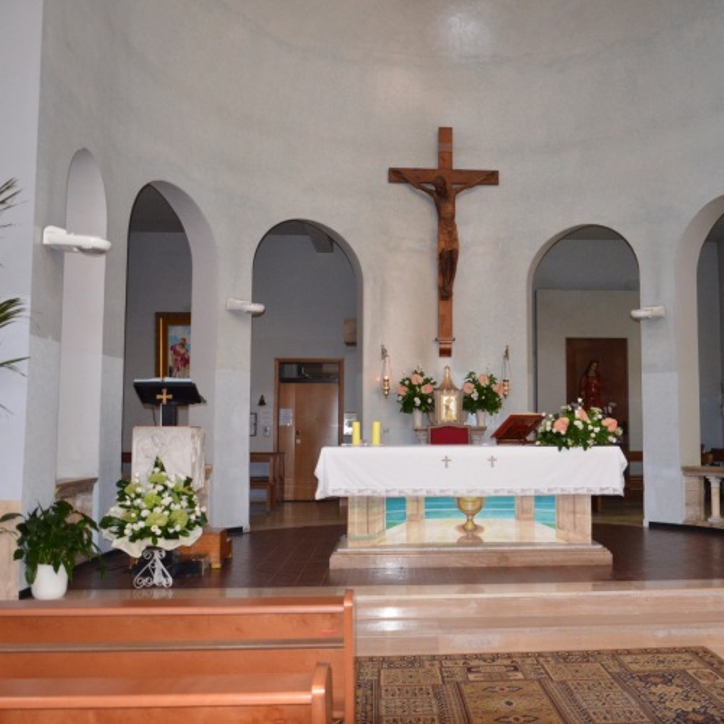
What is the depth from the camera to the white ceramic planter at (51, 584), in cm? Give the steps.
Opposite edges: (31, 584), (68, 584)
Physical size across the view ≈ 27.5 cm
Apparent size = 68 − 31 = 37 px
Focal length ≈ 840 px
Distance = focal length × physical size ÷ apparent size = 840 × 27.5 ÷ 37 = 624.3 cm
